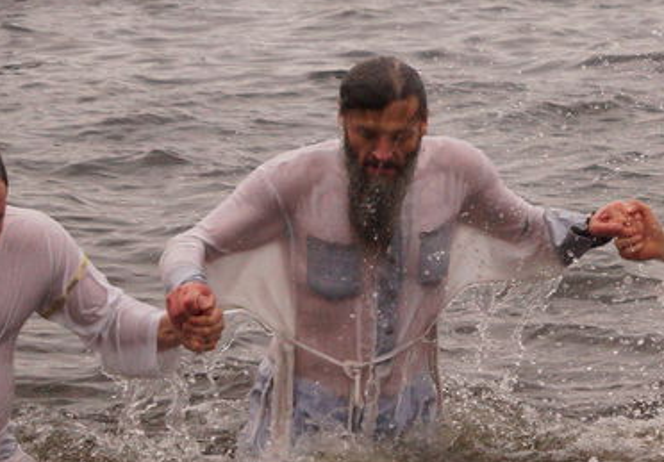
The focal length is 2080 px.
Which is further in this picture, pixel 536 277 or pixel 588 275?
pixel 588 275

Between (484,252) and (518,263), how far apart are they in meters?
0.13

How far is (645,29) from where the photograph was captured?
17.9 meters

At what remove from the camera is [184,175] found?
1313cm

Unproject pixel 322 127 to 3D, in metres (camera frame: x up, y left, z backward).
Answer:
(0.72, 0.07, -14.47)

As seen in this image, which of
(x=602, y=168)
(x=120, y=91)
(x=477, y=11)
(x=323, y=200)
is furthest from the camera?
(x=477, y=11)

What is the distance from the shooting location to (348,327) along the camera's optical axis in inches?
280

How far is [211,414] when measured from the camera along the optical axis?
29.4 ft

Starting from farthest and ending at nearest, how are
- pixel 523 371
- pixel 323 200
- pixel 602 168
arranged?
pixel 602 168
pixel 523 371
pixel 323 200

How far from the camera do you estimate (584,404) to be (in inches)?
359

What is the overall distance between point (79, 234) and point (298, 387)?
15.3 feet

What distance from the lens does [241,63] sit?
1674 cm

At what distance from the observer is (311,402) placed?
7.23m

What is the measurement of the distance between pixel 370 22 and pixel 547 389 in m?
9.48

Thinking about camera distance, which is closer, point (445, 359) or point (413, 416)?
point (413, 416)

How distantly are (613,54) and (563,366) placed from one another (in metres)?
7.39

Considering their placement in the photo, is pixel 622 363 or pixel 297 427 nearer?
pixel 297 427

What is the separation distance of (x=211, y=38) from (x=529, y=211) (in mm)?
10868

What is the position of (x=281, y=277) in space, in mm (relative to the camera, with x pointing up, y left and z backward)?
(-160, 175, -7155)

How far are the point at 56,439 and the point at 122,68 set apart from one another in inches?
328

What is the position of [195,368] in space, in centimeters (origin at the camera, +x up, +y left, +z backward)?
(-64, 64, -965)

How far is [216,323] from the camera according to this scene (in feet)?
21.3

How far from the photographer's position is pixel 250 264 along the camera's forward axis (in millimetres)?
7140
